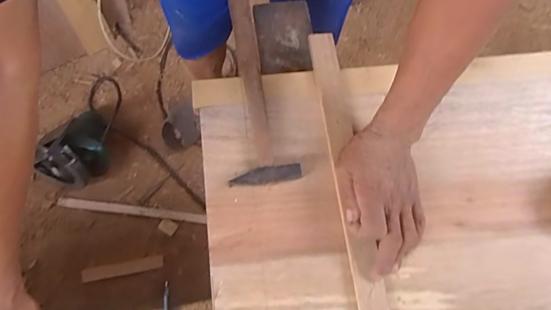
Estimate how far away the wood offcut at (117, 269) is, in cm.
108.8
